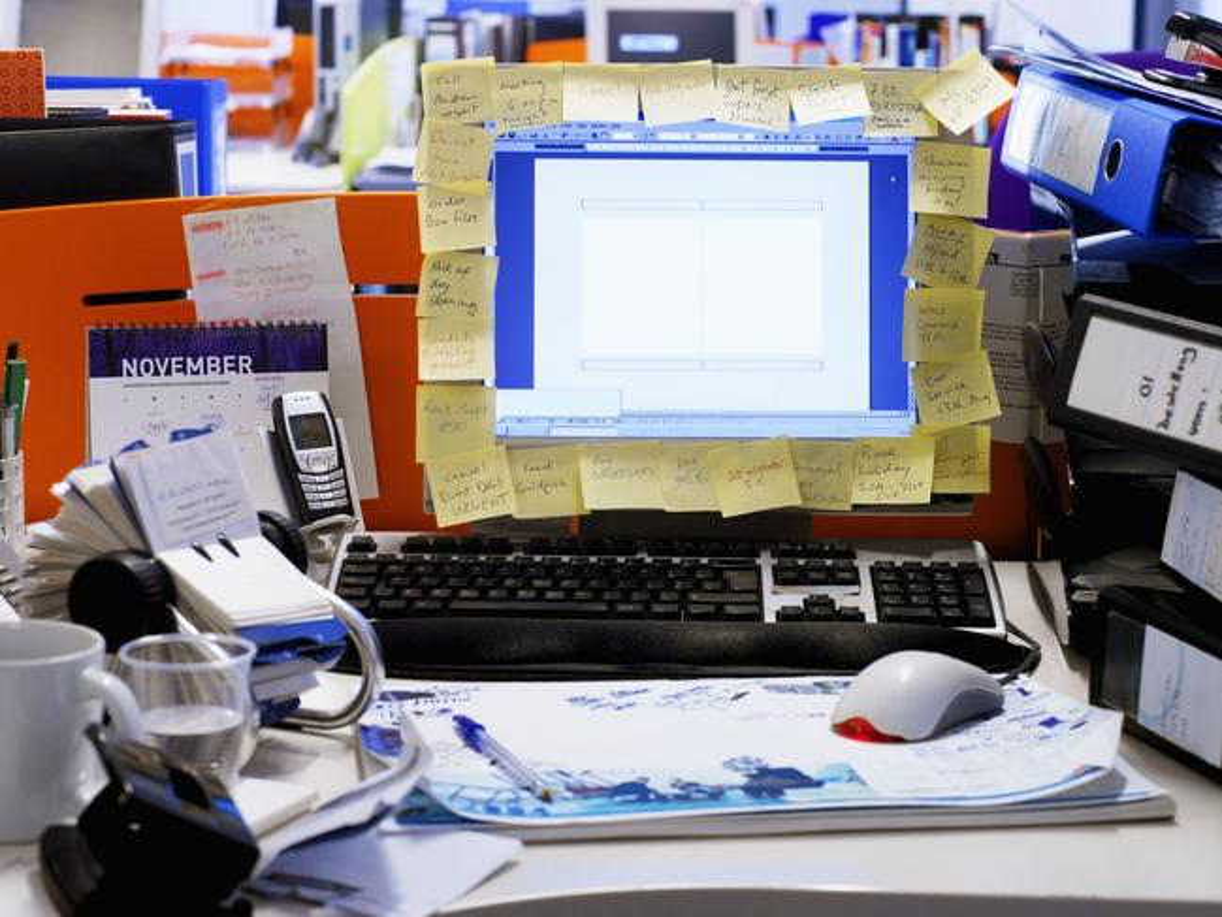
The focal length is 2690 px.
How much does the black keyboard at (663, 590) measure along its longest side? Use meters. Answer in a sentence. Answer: Measured along its longest side, the black keyboard at (663, 590) is about 0.483 m.
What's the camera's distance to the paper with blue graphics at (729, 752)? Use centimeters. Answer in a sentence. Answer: The paper with blue graphics at (729, 752) is at a depth of 170.1 cm.
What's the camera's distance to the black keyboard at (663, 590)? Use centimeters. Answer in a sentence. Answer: Relative to the camera, the black keyboard at (663, 590) sits at a depth of 194.8 cm.
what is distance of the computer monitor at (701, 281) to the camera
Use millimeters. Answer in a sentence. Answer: From the lens, the computer monitor at (701, 281) is about 2030 mm away.
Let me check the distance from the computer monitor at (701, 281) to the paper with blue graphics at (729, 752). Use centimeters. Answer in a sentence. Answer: Measured point to point, the computer monitor at (701, 281) and the paper with blue graphics at (729, 752) are 45.9 cm apart.
